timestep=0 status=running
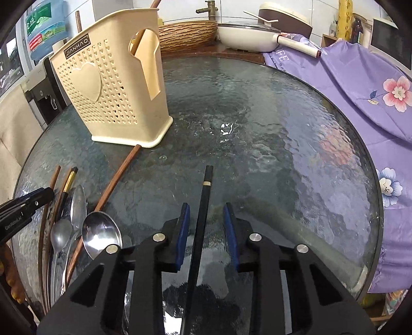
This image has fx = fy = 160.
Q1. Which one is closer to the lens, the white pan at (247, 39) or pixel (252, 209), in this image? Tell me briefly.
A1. That's pixel (252, 209).

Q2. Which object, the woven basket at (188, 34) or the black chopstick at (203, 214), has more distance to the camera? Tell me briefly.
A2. the woven basket

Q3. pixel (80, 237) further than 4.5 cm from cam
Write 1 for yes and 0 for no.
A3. 1

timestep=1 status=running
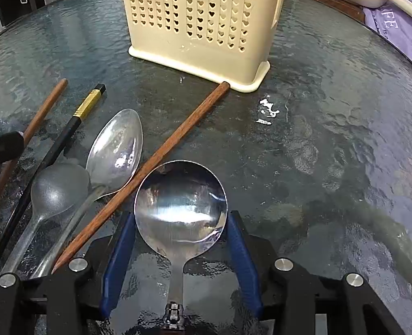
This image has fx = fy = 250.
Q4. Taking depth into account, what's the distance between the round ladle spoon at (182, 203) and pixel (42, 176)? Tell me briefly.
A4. About 8.9 cm apart.

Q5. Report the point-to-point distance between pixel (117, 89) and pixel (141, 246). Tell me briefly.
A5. Around 13.5 cm.

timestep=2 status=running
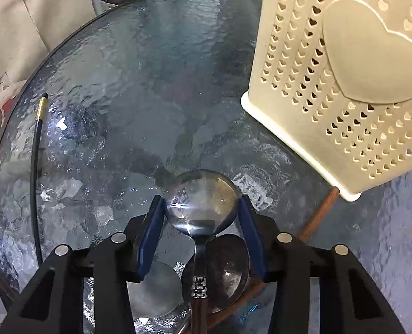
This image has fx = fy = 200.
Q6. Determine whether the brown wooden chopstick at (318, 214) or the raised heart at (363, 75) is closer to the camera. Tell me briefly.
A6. That's the raised heart.

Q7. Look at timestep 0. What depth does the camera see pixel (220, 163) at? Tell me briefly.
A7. I'd estimate 16.5 cm.

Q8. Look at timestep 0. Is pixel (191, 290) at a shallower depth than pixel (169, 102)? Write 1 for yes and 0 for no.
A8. 1

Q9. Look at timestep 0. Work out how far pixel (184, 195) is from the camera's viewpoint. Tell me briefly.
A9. About 14.4 cm from the camera.

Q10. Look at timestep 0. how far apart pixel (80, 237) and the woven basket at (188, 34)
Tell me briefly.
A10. Around 73.1 cm.

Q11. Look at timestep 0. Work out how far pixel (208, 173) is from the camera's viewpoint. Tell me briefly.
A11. Around 15.8 cm.

